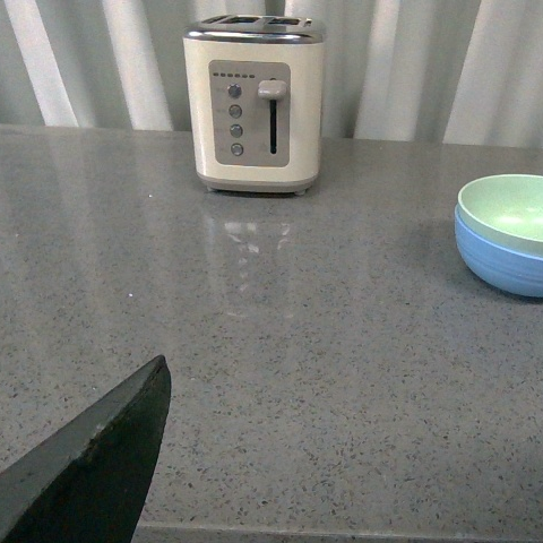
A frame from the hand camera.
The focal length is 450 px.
Question: left or right for the stacked green bowl seen at (540,213)
Answer: right

Question: Find the depth of the stacked green bowl seen at (540,213). Roughly is fine. Spell it out.
Answer: forty-four centimetres

